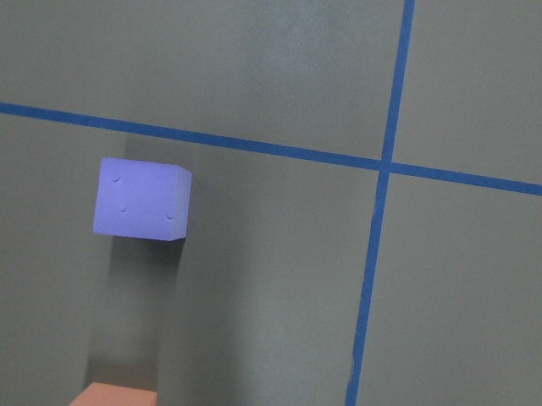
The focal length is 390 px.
Input: depth from camera for the point at <524, 178>
Round it.
Output: 37 cm
Input: how far away is the point at <340, 100> from the camera in this shot
Round it.
Output: 37 cm
Input: Can you measure the point at <515, 65> to the point at <155, 331>? Round it.
Output: 43 cm
Input: What's the distance from my viewpoint to the point at <372, 106>? Round it.
Output: 37 cm
Input: Estimate the distance from the camera to the point at <216, 313>. Round it.
Output: 37 cm
Input: how far away is the point at <227, 305> from the camera in this shot
Round it.
Output: 37 cm
